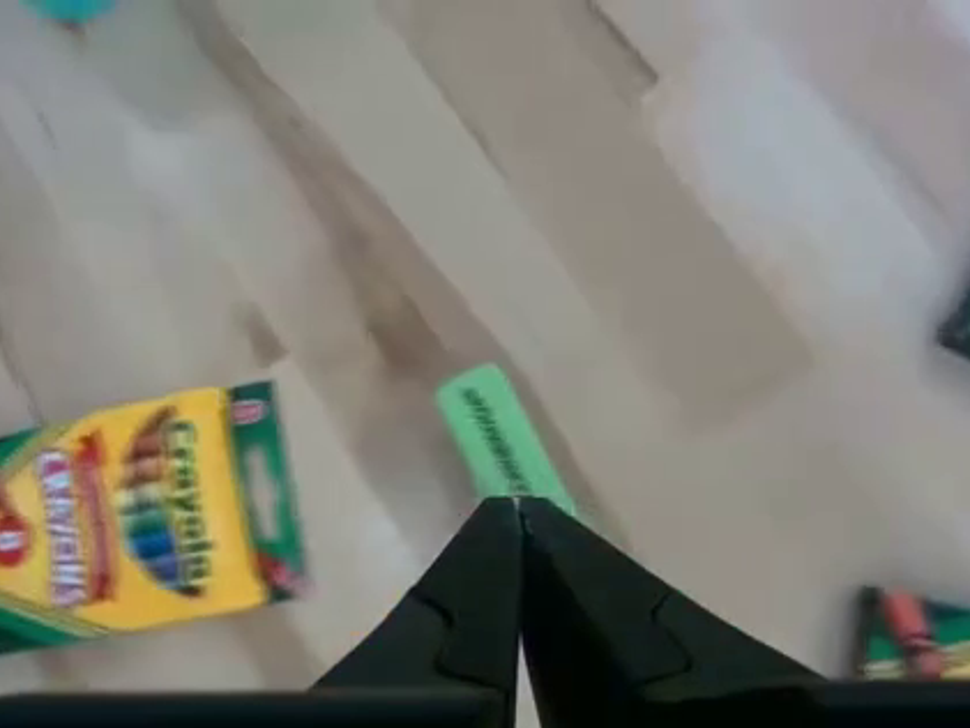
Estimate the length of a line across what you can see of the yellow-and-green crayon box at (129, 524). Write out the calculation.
True size ≈ 7.0 cm
Opposite edges: (108, 410), (149, 627)
Size in the image = √((149 − 108)² + (627 − 410)²) = 221 px
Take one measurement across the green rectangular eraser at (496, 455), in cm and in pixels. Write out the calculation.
True size ≈ 2.1 cm
Opposite edges: (471, 469), (536, 434)
Size in the image = √((536 − 471)² + (469 − 434)²) = 74 px
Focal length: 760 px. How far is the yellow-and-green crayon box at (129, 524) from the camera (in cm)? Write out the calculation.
Depth = focal length × true size / size in the image = 760 × 7.0 / 221 = 24.1 cm
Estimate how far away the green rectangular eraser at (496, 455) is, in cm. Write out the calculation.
Depth = focal length × true size / size in the image = 760 × 2.1 / 74 = 21.6 cm
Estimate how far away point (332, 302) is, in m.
0.243
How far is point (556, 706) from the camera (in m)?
0.090
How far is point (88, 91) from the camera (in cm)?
26.5
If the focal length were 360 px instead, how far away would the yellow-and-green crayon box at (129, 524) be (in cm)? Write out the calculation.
Depth = focal length × true size / size in the image = 360 × 7.0 / 221 = 11.4 cm
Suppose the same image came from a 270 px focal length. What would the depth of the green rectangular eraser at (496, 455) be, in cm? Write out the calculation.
Depth = focal length × true size / size in the image = 270 × 2.1 / 74 = 7.7 cm
